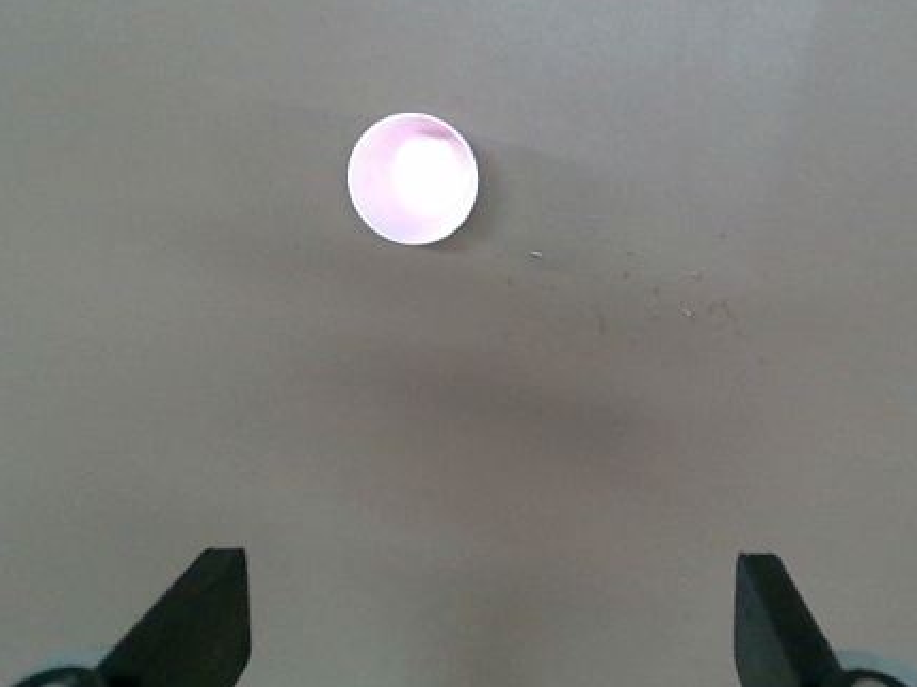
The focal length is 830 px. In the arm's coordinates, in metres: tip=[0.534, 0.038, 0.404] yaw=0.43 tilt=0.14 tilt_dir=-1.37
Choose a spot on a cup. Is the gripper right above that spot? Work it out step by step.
Cup: at (412, 178)
Where the gripper would land: (551, 216)
Gap right in the image: about -0.093 m
Gap up in the image: about 0.028 m
Image right, in the arm's axes = (cos(yaw), sin(yaw)) = (cos(0.43), sin(0.43)) = (0.909, 0.417)
Image up, in the arm's axes = (-sin(yaw), cos(yaw)) = (-0.417, 0.909)
Move = gap right * image right + gap up * image up = -0.093 * (0.909, 0.417) + 0.028 * (-0.417, 0.909) = (-0.096, -0.013) m
Goal = tip + move = (0.534, 0.038) + (-0.096, -0.013) = (0.438, 0.025) m
Length of the move = sqrt((-0.096)^2 + (-0.013)^2) = 0.097 m
Lined up (within 0.02 m)? 0.097 >= 0.02, so no
